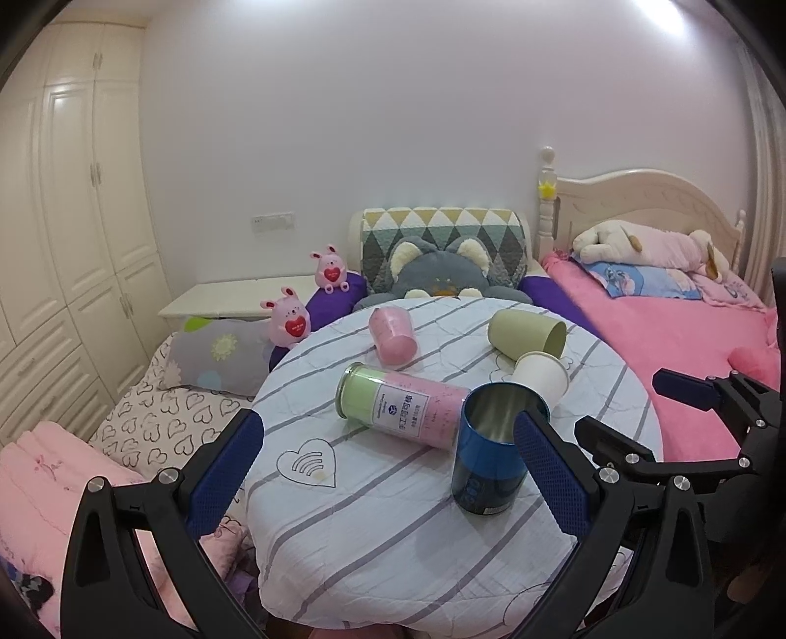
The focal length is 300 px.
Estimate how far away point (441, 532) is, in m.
0.21
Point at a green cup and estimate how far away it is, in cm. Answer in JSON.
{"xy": [517, 334], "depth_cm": 38.1}
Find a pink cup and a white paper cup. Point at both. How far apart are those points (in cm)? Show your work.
Pink cup: pixel (388, 322), depth ≈ 42.2 cm
White paper cup: pixel (539, 371), depth ≈ 29.1 cm
Gap in the image plane ≈ 16.8 cm
Depth gap = 42.2 - 29.1 = 13.1 cm
Distance = sqrt(gap in the image plane^2 + depth gap^2) = sqrt(16.8^2 + 13.1^2) = 21.3 cm
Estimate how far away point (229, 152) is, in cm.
117.0
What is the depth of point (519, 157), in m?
1.05
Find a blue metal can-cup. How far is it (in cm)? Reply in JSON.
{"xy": [490, 471], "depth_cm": 18.5}
